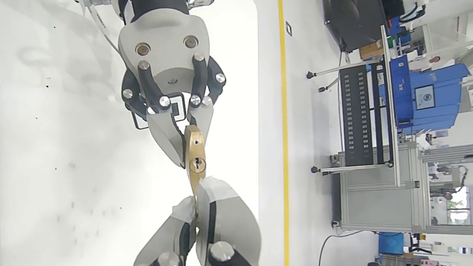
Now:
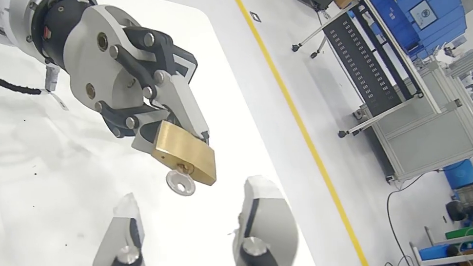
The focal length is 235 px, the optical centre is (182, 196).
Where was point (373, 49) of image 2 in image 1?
[372, 108]
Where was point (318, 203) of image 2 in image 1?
[271, 221]
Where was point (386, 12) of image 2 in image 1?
[398, 81]
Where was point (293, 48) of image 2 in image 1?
[308, 75]
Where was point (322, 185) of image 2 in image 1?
[280, 207]
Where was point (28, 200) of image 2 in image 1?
[32, 109]
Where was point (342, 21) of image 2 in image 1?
[358, 71]
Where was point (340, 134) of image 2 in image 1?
[313, 169]
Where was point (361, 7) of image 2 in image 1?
[379, 66]
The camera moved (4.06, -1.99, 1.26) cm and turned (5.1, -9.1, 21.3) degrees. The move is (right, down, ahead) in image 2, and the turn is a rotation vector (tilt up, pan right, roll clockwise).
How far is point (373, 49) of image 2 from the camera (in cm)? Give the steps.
In image 1: (372, 108)
Lens distortion: too large to triangulate
Depth by eye ≈ 197.8 cm
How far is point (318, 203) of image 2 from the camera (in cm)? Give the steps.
In image 1: (271, 221)
Lens distortion: small
Corrected for the turn = (271, 221) rotated by (-5.1, 9.1, -21.3) degrees = (324, 200)
Shift in x = 324 − 318 = 6 px, too small to triangulate
Depth by eye ≈ 174.1 cm
